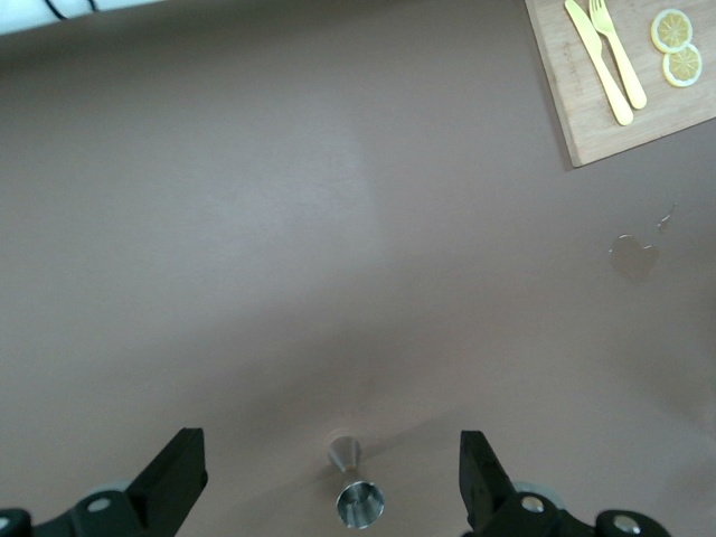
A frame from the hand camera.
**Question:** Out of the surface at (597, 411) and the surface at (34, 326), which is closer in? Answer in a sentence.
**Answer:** The surface at (34, 326) is closer.

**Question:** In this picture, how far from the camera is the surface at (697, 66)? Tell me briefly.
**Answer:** Somewhere near 56.4 cm.

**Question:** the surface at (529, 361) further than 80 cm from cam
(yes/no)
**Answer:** No.

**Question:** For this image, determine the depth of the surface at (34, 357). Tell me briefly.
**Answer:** Looks like 46.0 cm.

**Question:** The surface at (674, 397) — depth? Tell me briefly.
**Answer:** Estimated at 62.0 cm.

